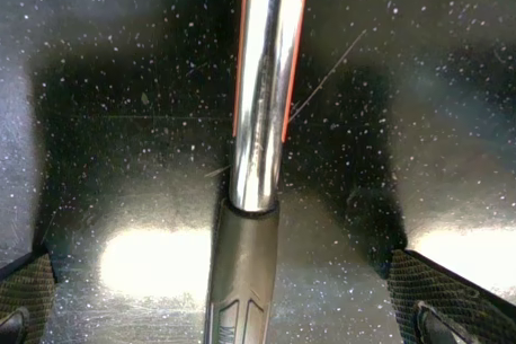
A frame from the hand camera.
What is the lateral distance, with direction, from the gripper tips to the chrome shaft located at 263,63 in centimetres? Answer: right: 0.8 centimetres
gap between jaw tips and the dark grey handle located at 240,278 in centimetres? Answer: 1.3 centimetres
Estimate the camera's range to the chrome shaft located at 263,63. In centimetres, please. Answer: 7.0 centimetres
